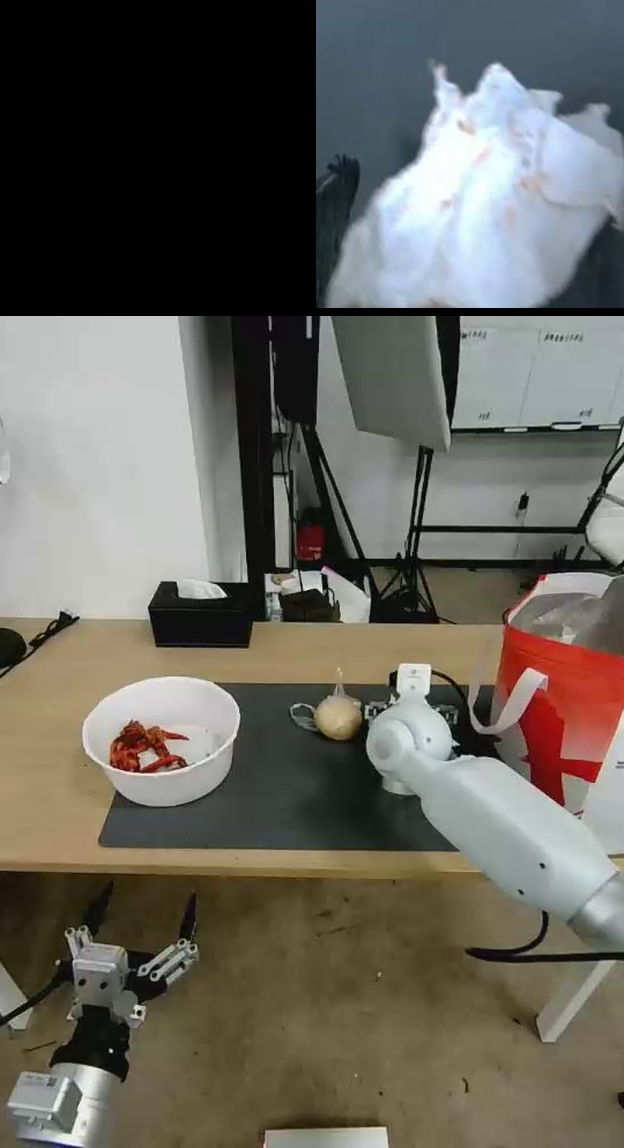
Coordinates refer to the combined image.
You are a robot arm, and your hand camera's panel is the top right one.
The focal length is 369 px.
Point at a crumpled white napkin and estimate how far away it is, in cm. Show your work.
Pixel: (483, 208)
Edge pixels: (389, 177), (575, 272)
Apparent size = sqrt((575 - 389)^2 + (272 - 177)^2) = 209 px
Real size ≈ 6.7 cm
Distance = focal length * real size / apparent size = 369 * 6.7 / 209 = 11.8 cm
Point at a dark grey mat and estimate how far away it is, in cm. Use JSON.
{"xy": [346, 51], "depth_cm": 17.5}
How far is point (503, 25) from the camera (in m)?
0.192
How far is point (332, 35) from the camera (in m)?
0.178
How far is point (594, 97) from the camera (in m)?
0.175
